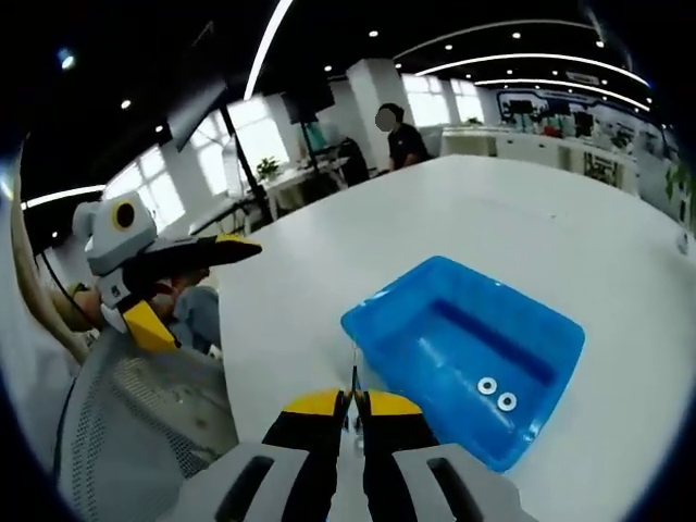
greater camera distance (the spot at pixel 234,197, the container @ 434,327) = spot at pixel 234,197
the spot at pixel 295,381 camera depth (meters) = 0.209
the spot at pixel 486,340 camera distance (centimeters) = 17.8
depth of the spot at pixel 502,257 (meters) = 0.270
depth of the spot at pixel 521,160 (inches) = 66.3
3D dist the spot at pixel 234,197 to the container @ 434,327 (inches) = 35.6
